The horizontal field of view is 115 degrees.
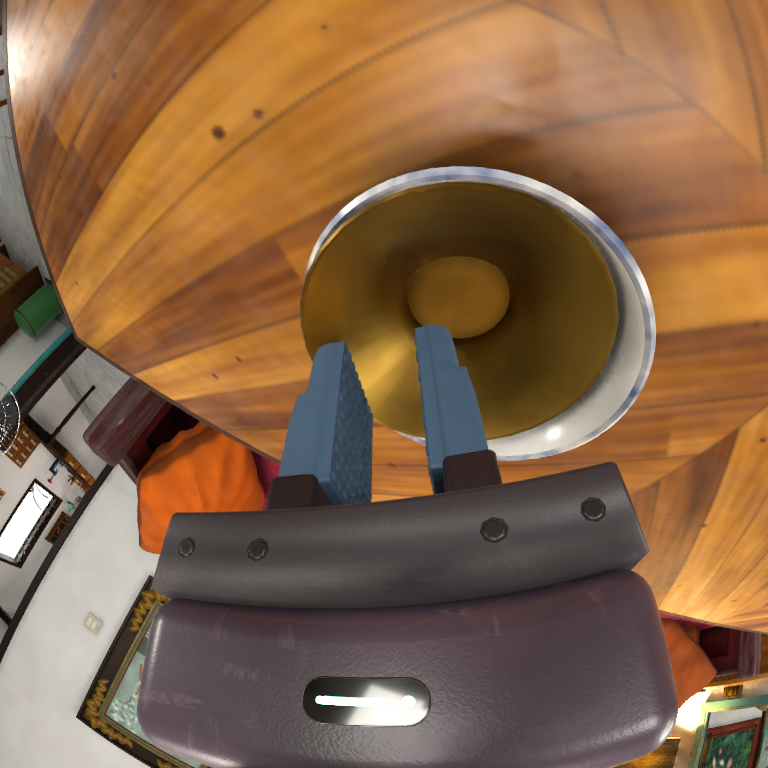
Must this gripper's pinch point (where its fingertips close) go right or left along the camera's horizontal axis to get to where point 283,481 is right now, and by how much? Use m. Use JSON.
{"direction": "left", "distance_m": 0.025}

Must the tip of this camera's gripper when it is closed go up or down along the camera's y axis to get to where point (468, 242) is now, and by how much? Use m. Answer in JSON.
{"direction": "up", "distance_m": 0.046}

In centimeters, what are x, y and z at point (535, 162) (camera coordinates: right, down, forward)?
(5.9, -8.6, 12.3)

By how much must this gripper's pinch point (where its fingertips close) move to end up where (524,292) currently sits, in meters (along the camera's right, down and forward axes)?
(0.051, -0.033, 0.006)

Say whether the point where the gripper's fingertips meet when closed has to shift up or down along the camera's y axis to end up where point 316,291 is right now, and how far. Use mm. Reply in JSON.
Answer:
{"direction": "up", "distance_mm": 30}

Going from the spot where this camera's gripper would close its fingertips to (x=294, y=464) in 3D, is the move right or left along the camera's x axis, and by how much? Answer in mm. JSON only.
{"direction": "left", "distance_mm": 24}

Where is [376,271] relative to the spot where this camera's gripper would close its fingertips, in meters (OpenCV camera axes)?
(-0.005, -0.038, 0.002)

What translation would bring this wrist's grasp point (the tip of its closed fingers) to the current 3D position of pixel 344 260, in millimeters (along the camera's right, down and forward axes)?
(-16, -39, -8)

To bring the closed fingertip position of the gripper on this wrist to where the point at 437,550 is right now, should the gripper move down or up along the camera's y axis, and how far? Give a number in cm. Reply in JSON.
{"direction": "down", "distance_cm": 3.0}

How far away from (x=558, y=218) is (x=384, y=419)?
0.375ft

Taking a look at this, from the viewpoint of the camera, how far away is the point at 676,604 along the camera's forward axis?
37.3 centimetres

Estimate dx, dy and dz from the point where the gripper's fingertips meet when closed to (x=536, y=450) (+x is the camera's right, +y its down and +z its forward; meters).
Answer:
(0.066, 0.032, 0.029)

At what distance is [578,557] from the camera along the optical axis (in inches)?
2.00

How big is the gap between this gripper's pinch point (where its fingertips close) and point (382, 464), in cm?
20.9

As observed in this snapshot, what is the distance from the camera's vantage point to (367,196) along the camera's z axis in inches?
4.05

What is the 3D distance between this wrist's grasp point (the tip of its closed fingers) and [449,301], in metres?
0.05

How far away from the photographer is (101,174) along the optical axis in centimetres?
19.3

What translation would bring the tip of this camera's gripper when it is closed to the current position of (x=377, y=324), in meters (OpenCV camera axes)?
(-0.005, -0.022, 0.024)

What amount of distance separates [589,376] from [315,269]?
0.371 ft

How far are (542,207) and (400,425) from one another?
4.51 inches
